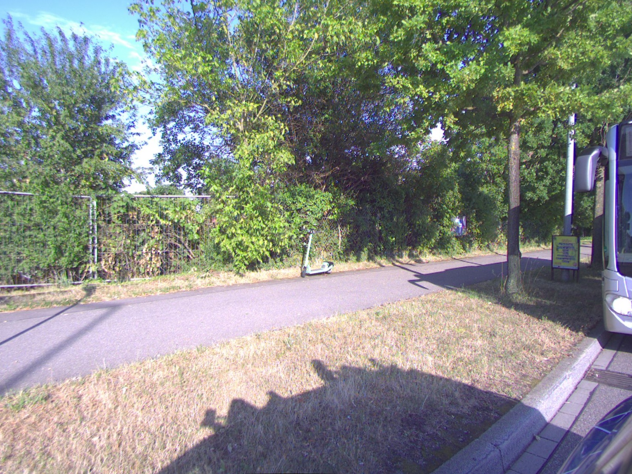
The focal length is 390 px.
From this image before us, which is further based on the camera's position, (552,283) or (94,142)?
(552,283)

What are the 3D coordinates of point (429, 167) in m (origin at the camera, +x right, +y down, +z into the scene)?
(4.13, -2.45, 14.56)

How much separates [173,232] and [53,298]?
11.2 feet

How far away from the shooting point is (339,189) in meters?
11.4

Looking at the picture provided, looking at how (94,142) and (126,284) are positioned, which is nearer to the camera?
(126,284)

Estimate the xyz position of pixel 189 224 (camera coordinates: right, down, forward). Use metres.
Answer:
(-2.91, -0.27, 8.81)

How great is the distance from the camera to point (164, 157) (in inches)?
418

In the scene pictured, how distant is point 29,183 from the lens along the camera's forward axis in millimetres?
7567

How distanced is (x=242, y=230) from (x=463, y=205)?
38.5 ft

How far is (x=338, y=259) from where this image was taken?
11768 mm

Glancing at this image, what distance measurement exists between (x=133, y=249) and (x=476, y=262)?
11.7m

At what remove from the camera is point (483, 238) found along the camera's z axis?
20119mm

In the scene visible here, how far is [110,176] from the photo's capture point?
8840 millimetres

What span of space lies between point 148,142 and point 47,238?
10.8 ft

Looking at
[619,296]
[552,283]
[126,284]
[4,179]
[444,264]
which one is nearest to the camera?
[619,296]

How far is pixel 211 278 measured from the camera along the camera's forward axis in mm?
8229

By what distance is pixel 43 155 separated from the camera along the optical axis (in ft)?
25.4

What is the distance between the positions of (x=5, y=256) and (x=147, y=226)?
2.76 m

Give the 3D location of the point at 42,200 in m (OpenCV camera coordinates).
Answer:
(-5.59, -0.72, 7.68)

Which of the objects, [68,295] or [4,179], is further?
[4,179]

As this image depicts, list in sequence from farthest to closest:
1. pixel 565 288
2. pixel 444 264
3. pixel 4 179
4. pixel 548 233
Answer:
pixel 548 233
pixel 444 264
pixel 565 288
pixel 4 179

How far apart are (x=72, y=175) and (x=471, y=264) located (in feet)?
40.6

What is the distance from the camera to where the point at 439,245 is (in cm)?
1649
